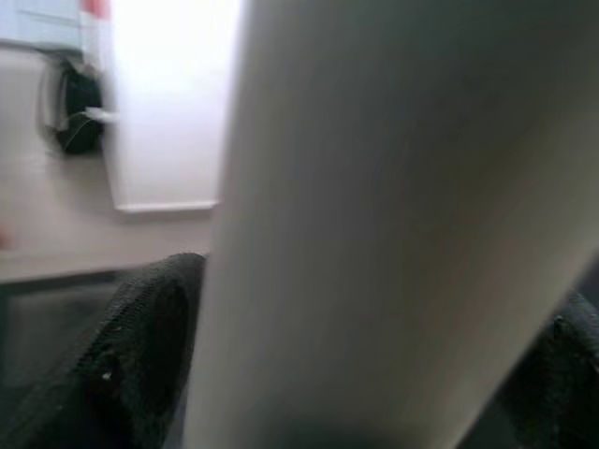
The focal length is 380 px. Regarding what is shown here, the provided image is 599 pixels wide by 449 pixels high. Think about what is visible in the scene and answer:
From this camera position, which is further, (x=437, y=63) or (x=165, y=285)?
(x=165, y=285)

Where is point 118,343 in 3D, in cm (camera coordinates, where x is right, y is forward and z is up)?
(-2.9, 6.0, -2.0)

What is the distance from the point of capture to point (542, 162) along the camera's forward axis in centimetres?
4.3

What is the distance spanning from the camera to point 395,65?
0.136ft

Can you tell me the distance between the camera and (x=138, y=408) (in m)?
0.067

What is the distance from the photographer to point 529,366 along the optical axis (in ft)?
0.212

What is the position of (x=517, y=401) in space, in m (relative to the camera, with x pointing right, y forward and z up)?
(0.039, 0.068, -0.033)

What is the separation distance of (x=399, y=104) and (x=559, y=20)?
0.057 ft

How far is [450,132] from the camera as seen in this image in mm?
43

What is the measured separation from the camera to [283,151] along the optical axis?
0.049 m

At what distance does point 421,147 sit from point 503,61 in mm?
12

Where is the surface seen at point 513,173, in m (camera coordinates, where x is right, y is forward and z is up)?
(0.025, 0.043, 0.005)

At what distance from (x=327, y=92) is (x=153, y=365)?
0.057 meters

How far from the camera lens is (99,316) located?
0.212ft

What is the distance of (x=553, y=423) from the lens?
0.065m

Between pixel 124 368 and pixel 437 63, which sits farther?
pixel 124 368

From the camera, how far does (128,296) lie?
69 millimetres

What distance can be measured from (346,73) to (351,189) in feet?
0.044
